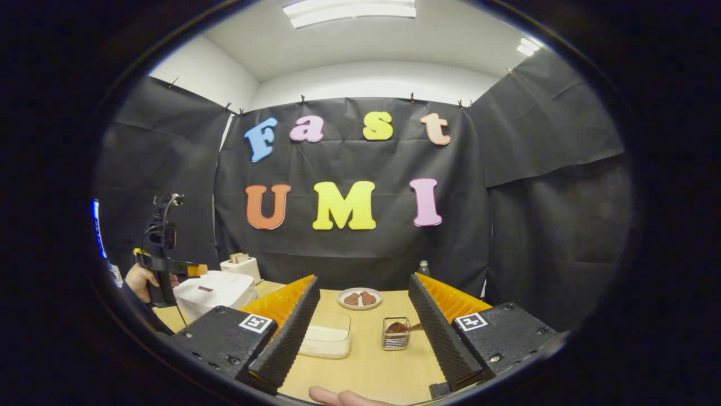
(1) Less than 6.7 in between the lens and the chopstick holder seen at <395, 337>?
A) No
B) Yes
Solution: A
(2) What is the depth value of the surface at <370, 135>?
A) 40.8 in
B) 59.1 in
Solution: A
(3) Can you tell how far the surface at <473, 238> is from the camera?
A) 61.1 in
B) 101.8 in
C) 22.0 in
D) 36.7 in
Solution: D
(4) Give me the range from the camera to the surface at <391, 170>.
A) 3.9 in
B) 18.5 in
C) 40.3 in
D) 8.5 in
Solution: C
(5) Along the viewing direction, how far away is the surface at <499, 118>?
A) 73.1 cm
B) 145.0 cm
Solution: A
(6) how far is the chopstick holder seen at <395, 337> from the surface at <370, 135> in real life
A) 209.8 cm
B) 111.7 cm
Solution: B
